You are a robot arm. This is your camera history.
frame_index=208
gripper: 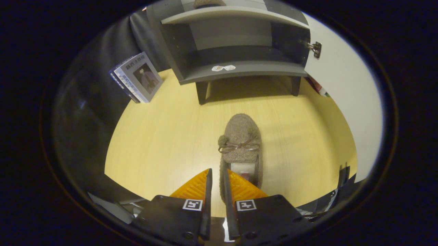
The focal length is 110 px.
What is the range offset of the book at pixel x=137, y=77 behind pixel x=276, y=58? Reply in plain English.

The distance from the camera to the book at pixel x=137, y=77 minus the distance to pixel x=276, y=58 comes out to 0.054m.

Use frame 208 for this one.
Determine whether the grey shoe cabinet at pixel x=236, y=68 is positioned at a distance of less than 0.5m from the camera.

Yes.

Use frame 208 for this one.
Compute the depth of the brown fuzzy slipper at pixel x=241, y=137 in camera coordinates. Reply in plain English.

Along the camera's viewing axis, the brown fuzzy slipper at pixel x=241, y=137 is 0.208m out.

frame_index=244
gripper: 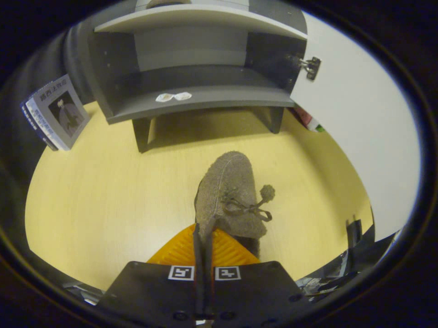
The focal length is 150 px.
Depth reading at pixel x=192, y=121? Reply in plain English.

Judging by eye, pixel x=192, y=121 is 0.364m from the camera.

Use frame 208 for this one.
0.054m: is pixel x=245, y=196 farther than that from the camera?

Yes.

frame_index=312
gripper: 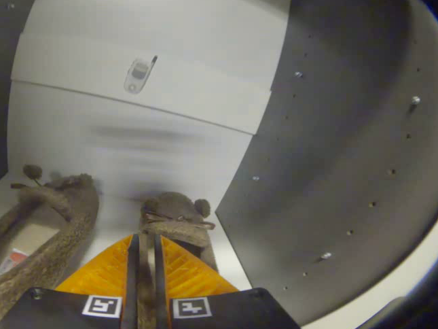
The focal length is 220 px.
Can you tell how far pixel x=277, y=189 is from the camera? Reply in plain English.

Along the camera's viewing axis, pixel x=277, y=189 is 0.249m out.

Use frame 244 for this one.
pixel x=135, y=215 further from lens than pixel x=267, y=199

No.

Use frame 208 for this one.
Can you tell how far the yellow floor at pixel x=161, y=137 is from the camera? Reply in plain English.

From the lens, the yellow floor at pixel x=161, y=137 is about 0.315m away.

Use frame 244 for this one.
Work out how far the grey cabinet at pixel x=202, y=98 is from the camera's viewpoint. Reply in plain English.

From where the picture was taken, the grey cabinet at pixel x=202, y=98 is about 0.220m away.

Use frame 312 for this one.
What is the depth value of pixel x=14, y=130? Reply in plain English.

In camera coordinates, pixel x=14, y=130 has a depth of 0.198m.

